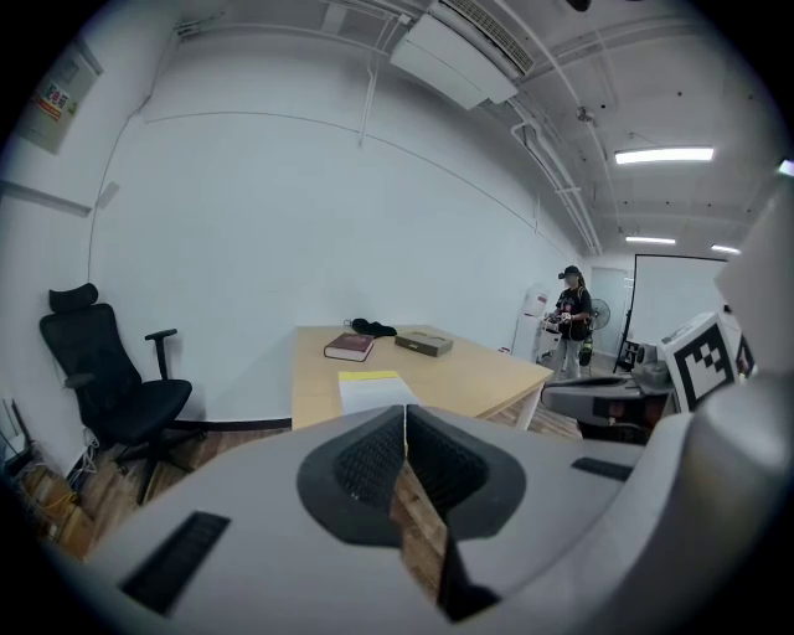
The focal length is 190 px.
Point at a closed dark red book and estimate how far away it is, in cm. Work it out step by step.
Location: (349, 347)
Edges: (328, 344), (370, 349)
Size in the image = √((370 - 328)² + (349 - 344)²) = 42 px
Physical size ≈ 16.5 cm
Distance = focal length × physical size / size in the image = 190 × 16.5 / 42 = 74.6 cm
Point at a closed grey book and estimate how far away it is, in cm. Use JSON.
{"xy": [423, 345], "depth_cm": 83.2}
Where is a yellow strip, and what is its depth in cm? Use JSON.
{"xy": [369, 375], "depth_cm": 55.1}
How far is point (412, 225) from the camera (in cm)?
132.1
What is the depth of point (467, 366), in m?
0.73
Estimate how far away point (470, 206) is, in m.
1.58
